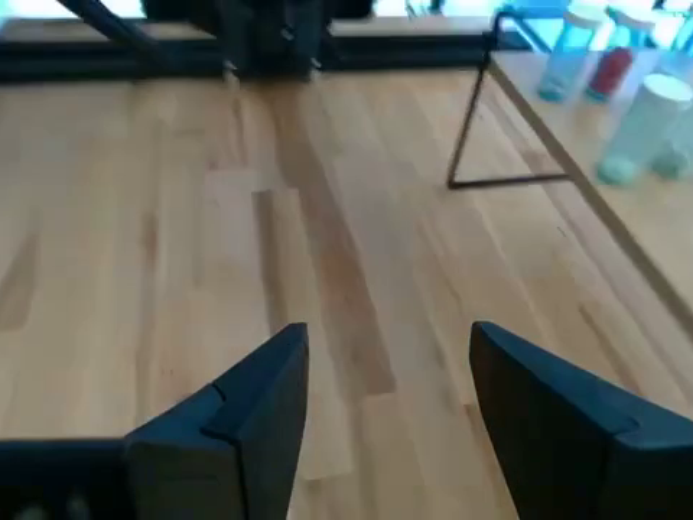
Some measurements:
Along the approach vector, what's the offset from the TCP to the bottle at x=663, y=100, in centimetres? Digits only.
17.1
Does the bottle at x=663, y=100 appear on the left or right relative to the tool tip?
right
